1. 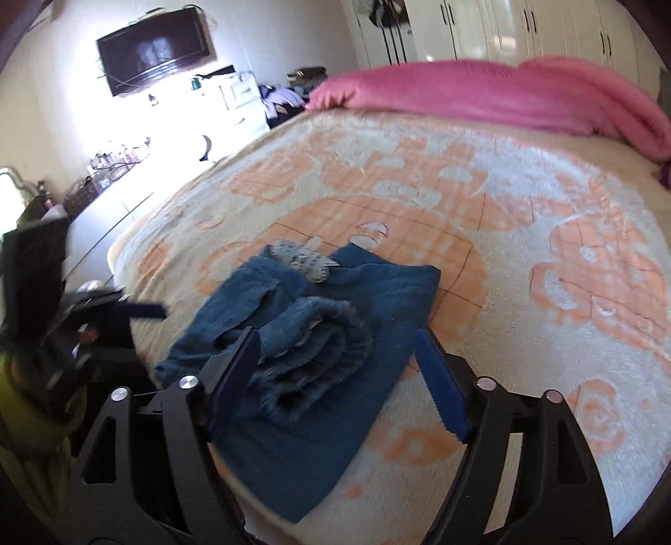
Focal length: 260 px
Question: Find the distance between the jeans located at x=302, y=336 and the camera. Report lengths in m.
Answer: ~0.165 m

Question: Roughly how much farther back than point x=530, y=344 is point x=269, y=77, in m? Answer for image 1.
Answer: ~1.644 m

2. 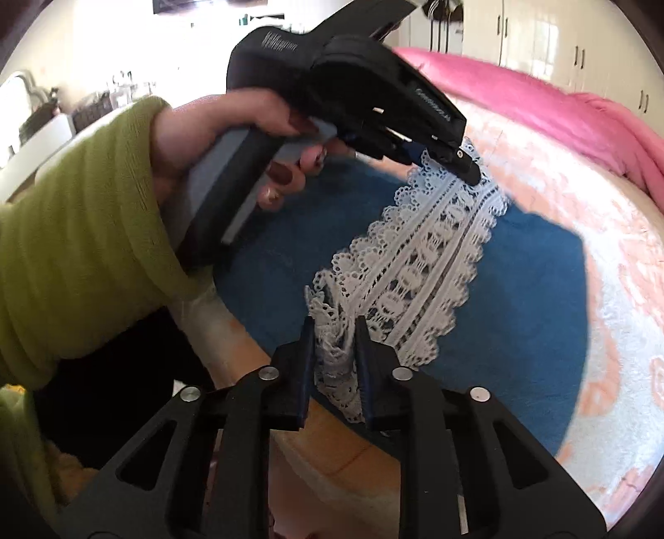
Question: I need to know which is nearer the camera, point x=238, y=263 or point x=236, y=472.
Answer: point x=236, y=472

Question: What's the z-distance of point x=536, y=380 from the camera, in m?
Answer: ~0.105 m

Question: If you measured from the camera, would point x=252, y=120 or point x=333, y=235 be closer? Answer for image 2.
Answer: point x=252, y=120

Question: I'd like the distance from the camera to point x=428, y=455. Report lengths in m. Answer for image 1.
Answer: ~0.130 m

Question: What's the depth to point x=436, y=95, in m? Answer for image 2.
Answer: ~0.094 m

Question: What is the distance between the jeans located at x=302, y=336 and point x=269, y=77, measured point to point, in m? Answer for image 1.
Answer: ~2.472 m

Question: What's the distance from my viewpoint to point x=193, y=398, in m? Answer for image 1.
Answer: ~0.064 m

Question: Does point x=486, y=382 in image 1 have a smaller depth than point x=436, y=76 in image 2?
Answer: yes

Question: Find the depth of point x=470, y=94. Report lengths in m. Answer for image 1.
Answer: ~0.560 m

